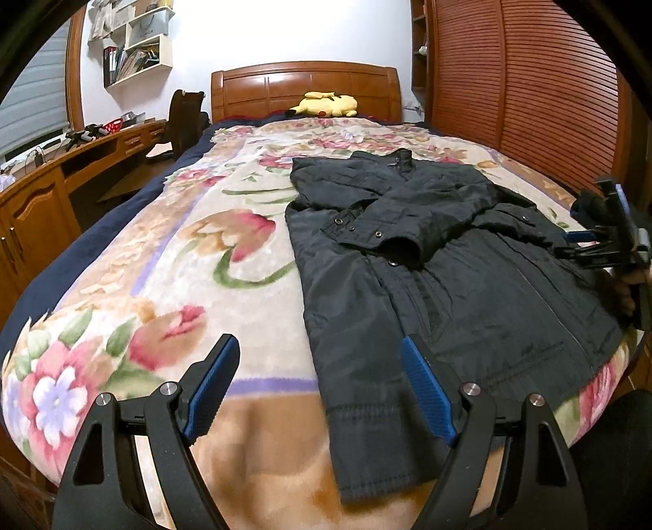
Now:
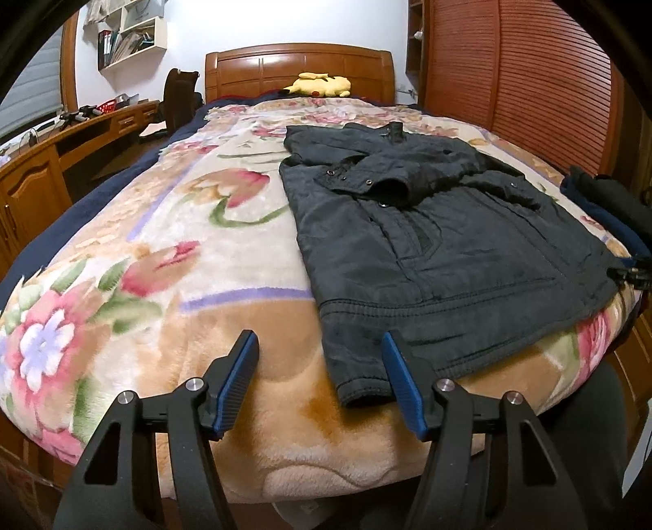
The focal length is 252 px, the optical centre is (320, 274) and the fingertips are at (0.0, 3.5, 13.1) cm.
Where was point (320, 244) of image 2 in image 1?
[328, 326]
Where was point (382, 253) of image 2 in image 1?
[391, 338]
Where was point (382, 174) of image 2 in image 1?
[393, 226]
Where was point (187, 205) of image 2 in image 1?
[191, 255]
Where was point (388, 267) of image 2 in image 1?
[395, 357]
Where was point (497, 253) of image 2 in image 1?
[508, 328]
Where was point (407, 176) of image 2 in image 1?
[418, 233]
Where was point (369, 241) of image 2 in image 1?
[378, 323]
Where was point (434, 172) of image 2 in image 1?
[447, 219]
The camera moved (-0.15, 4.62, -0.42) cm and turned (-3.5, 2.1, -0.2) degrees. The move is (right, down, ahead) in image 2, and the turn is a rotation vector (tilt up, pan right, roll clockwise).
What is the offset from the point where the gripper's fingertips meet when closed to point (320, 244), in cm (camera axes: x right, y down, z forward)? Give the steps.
Match in image 1: (328, 326)
Lens distortion: small
Corrected for the turn = (328, 326) rotated by (3.5, -2.1, 0.2) degrees = (319, 310)
Shift in y = 310 - 244 = 66 px
Pixels from centre = 310 - 274 = 36 px
Depth = (focal length × move down - pixels from centre × move ahead) / shift = (252 × 4.62 - 36 × (-0.42)) / 66 = (1164.24 - (-15.12)) / 66 = 1179.36 / 66 = 17.9 cm
Right of the camera = (x - centre x) × depth / focal length = (320 - 320) × 17.9 / 252 = 0.0 cm
Down from the camera = (y - centre y) × depth / focal length = (244 - 274) × 17.9 / 252 = -2.1 cm
From the fingertips = (right, down, depth) - fingertips = (0.0, -2.1, 17.9) - (0.0, 3.5, 13.1) = (0.0, -5.6, 4.8) cm
If I closed now, would that point be between the fingertips? no
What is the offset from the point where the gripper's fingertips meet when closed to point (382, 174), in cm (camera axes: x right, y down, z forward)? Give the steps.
Match in image 1: (393, 226)
Lens distortion: too large to triangulate
Estimated depth ≈ 26.6 cm
Right of the camera ≈ 7.1 cm
Down from the camera ≈ -11.5 cm
From the fingertips = (right, down, depth) - fingertips = (7.1, -11.5, 26.6) - (0.0, 3.5, 13.1) = (7.1, -15.0, 13.5) cm
If I closed now, would that point be between the fingertips? no
